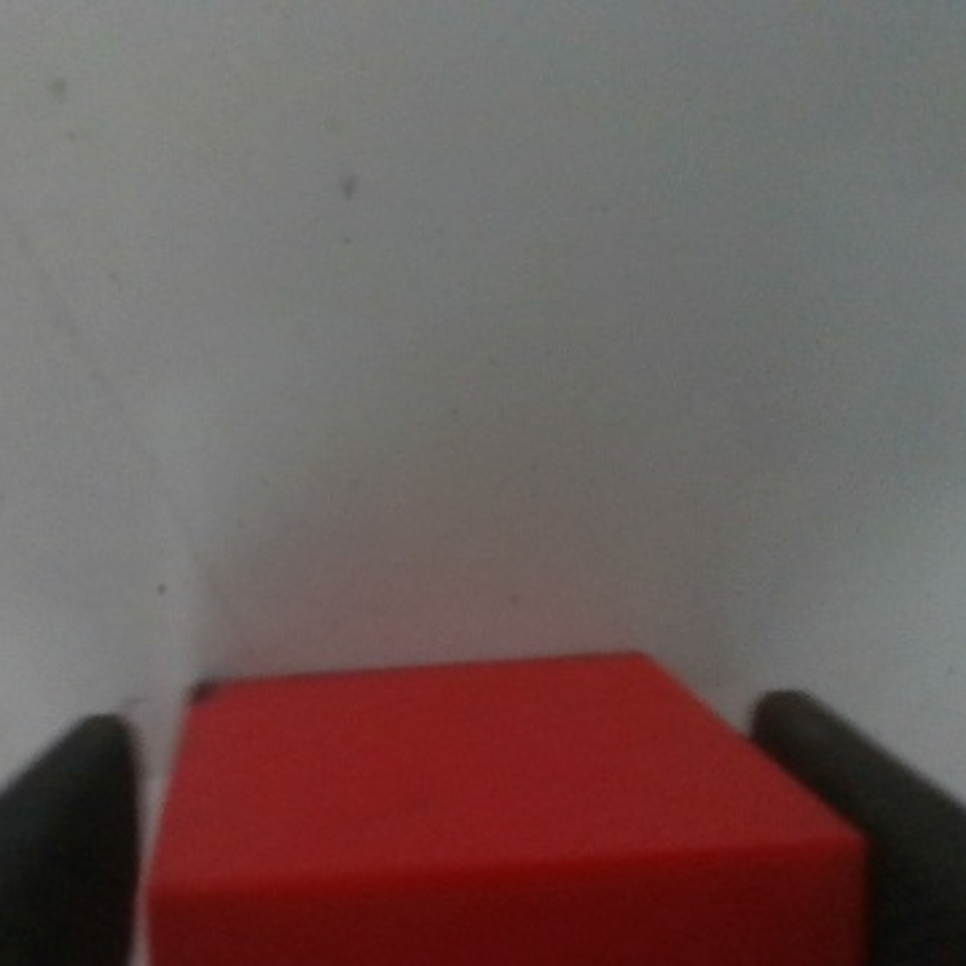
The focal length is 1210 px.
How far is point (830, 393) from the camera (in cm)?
14.3
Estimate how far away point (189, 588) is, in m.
0.131
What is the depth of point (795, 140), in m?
0.139
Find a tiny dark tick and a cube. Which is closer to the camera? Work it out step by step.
Tiny dark tick: at (162, 588), depth ≈ 13.1 cm
Cube: at (503, 822), depth ≈ 9.7 cm
Compare the depths: 9.7 < 13.1
Closer: cube
